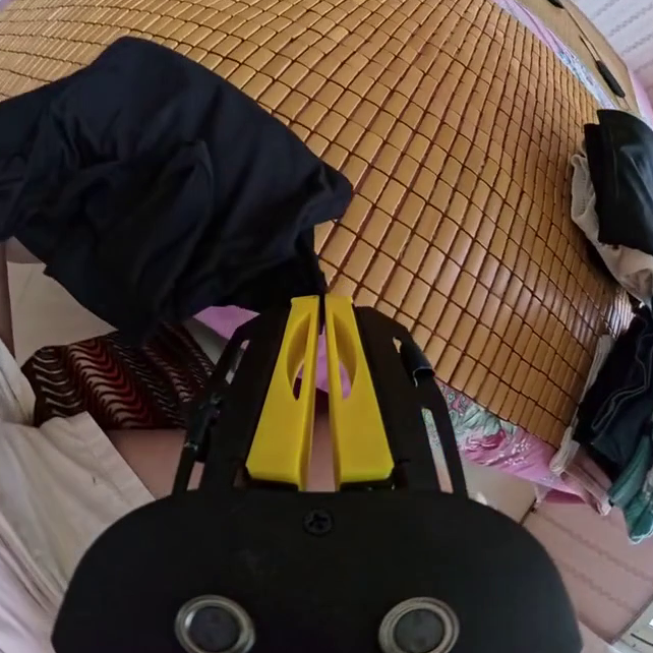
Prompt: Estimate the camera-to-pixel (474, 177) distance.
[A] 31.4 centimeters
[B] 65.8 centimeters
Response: [A]

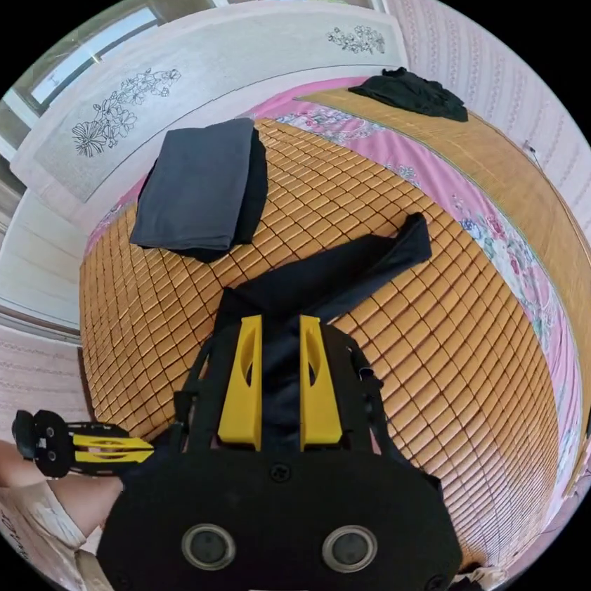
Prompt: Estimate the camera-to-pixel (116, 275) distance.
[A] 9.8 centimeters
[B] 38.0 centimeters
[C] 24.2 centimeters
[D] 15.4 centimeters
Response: [B]

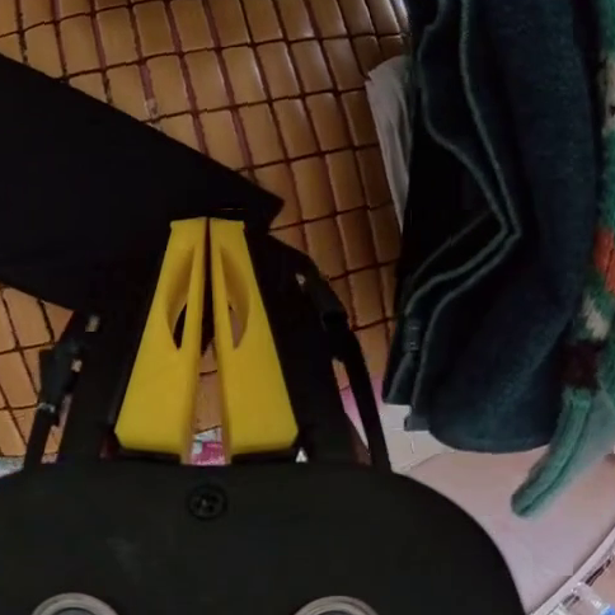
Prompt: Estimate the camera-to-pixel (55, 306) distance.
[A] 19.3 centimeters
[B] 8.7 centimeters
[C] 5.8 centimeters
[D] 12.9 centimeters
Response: [A]

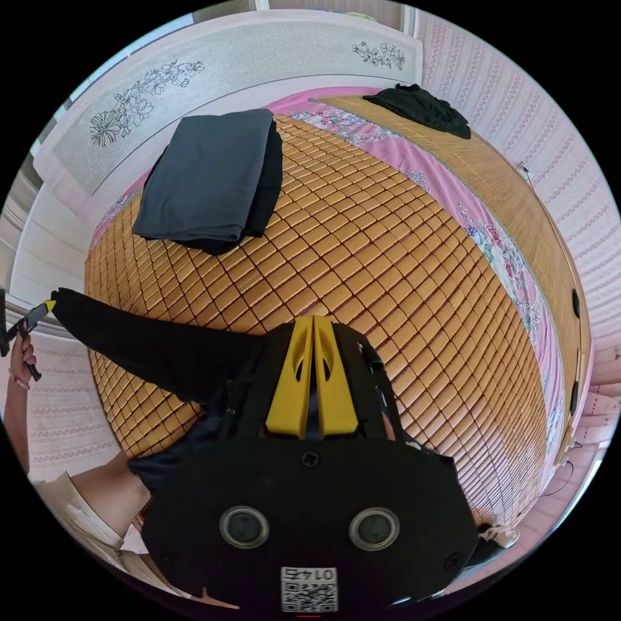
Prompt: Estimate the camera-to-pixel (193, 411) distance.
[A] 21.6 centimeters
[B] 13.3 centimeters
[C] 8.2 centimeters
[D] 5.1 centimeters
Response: [A]

